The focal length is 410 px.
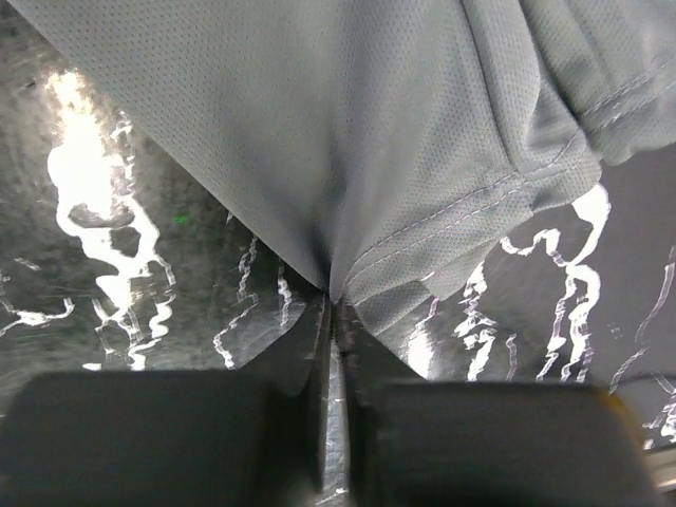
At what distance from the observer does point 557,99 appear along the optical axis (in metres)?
0.127

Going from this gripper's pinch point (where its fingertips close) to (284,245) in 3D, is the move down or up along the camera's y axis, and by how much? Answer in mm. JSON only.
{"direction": "up", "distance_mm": 23}

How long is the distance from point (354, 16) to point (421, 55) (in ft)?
0.069

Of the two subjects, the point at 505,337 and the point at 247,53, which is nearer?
the point at 247,53

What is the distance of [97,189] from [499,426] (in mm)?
124

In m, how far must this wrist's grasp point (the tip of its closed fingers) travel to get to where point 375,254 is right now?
0.026

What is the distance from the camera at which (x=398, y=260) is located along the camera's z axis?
0.465 ft

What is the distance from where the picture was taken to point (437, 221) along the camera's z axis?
0.452 ft

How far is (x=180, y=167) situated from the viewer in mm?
121

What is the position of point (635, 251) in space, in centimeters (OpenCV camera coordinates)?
(13.0, -0.2, 18.0)

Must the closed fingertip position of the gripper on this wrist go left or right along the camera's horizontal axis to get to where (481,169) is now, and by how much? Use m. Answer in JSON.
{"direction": "right", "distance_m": 0.047}

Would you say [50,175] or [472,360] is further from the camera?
[472,360]

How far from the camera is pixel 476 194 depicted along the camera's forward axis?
0.136m

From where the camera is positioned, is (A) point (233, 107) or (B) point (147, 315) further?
(B) point (147, 315)

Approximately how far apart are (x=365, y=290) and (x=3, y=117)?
11.5 cm

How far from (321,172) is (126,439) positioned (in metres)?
0.106

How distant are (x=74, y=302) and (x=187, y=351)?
4.0 cm

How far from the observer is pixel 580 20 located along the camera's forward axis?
0.114m

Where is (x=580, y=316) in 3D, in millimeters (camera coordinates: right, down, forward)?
(112, 27, 189)

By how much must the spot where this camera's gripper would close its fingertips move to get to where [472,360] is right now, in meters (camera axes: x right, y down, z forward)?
(0.062, 0.027, 0.036)

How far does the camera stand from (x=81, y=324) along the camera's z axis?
134 millimetres

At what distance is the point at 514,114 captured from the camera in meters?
0.120

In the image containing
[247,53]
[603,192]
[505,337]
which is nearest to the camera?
[247,53]

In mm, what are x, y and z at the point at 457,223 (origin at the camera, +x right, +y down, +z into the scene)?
(40, -11, 139)

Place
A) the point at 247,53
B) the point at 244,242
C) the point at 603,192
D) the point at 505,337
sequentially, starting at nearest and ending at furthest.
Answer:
the point at 247,53, the point at 244,242, the point at 603,192, the point at 505,337

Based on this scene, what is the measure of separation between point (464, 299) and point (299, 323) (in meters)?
0.081

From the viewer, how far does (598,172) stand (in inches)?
5.24
